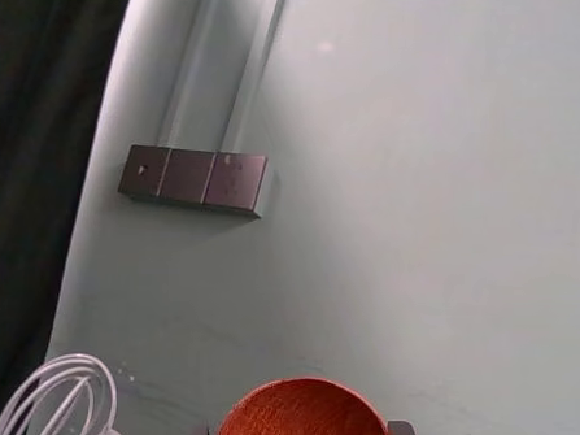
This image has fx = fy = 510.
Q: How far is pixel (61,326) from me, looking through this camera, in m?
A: around 0.87 metres
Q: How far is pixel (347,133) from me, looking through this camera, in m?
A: around 0.79 metres
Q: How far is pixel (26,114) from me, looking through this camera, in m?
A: around 0.83 metres
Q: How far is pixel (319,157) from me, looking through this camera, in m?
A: around 0.79 metres
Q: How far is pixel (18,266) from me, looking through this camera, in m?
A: around 0.80 metres
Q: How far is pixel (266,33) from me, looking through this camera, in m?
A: around 0.90 metres
